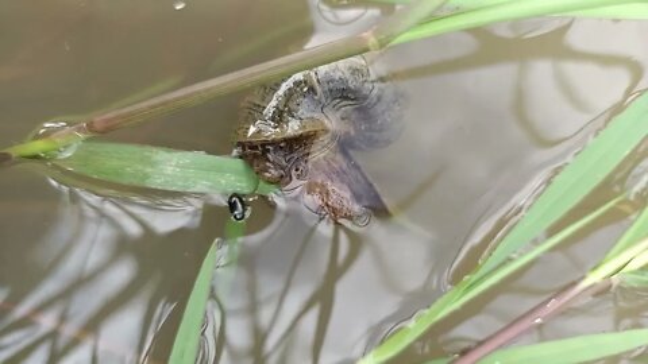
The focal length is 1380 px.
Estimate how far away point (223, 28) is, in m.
0.360
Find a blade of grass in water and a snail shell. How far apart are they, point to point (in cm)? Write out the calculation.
Blade of grass in water: at (164, 169), depth ≈ 32.1 cm
Snail shell: at (320, 131), depth ≈ 34.4 cm
Difference across the image ≈ 3.8 cm
Depth difference = 34.4 - 32.1 = 2.3 cm
Distance = √(difference across the image² + depth difference²) = √(3.8² + 2.3²) = 4.4 cm
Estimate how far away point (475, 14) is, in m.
0.295
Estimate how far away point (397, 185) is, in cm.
35.5
